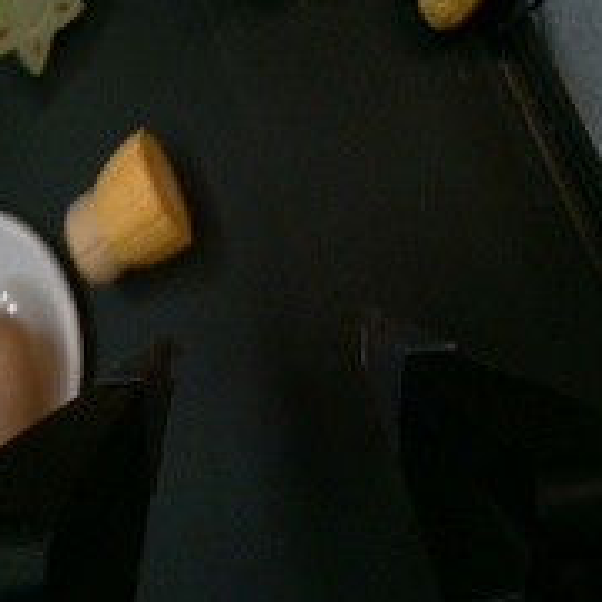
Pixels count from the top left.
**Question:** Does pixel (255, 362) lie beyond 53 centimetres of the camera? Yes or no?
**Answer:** no

